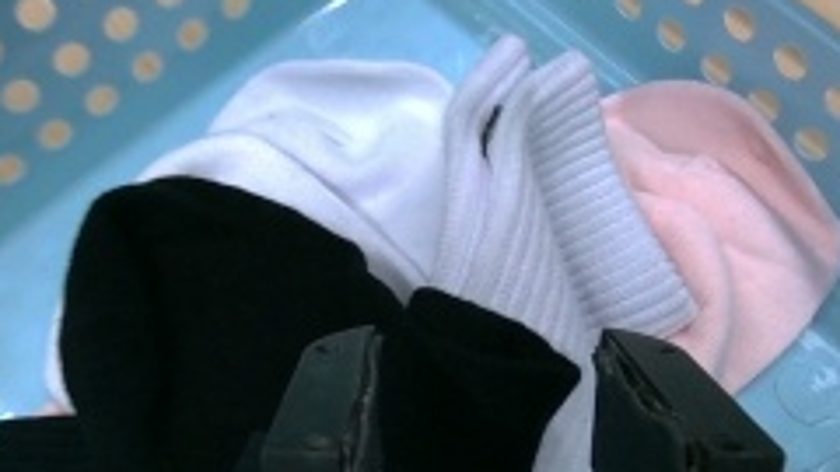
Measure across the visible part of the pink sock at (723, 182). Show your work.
Actual size ≈ 7.2 cm
Edges: (691, 82), (779, 355)
Apparent size = √((779 - 691)² + (355 - 82)²) = 287 px
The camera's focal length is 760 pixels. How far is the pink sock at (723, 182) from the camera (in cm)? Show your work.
Distance from the camera = focal length · actual size / apparent size = 760 · 7.2 / 287 = 19.1 cm
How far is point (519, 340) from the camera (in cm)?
12.2
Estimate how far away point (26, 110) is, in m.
0.185
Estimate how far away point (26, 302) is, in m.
0.204
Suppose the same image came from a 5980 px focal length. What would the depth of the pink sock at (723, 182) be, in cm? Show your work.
Distance from the camera = focal length · actual size / apparent size = 5980 · 7.2 / 287 = 150.0 cm
